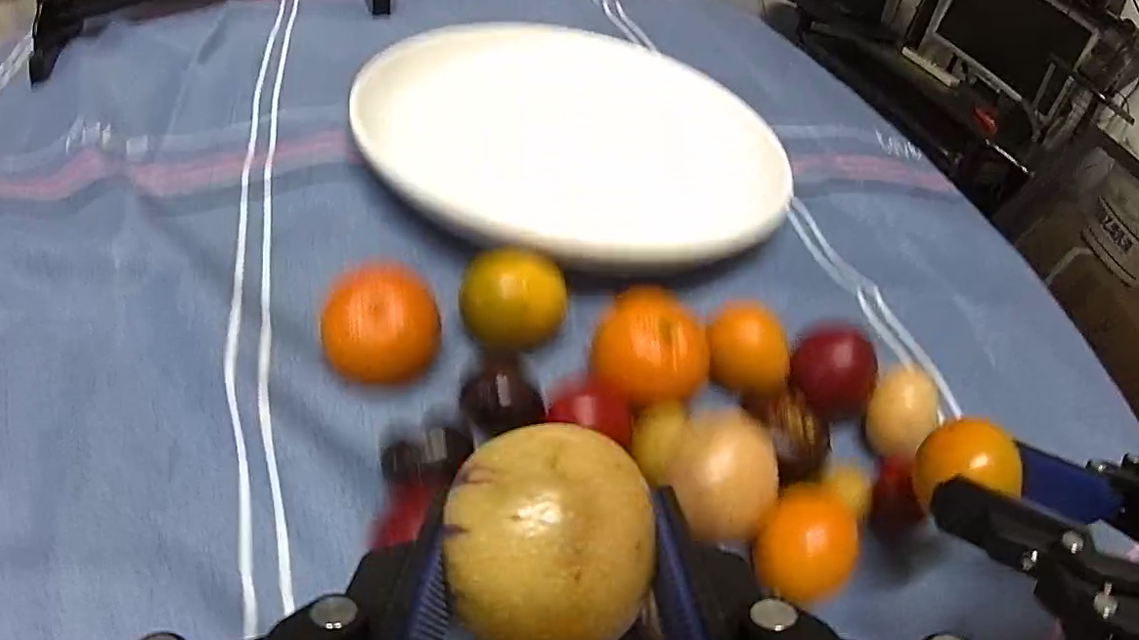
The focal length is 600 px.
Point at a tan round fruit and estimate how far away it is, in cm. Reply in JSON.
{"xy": [552, 543], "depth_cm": 9.5}
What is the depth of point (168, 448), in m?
0.184
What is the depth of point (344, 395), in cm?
21.3
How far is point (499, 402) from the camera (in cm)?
20.1
